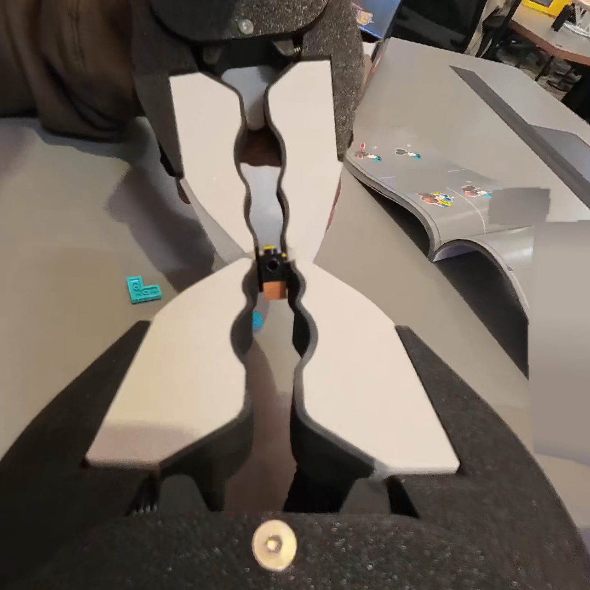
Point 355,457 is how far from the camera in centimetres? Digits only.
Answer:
6.7
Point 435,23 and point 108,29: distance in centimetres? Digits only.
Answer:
228.7
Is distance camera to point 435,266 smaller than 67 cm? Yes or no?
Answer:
yes
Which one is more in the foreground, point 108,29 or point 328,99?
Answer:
point 328,99
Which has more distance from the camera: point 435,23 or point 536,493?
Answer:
point 435,23
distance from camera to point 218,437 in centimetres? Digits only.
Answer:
6.8
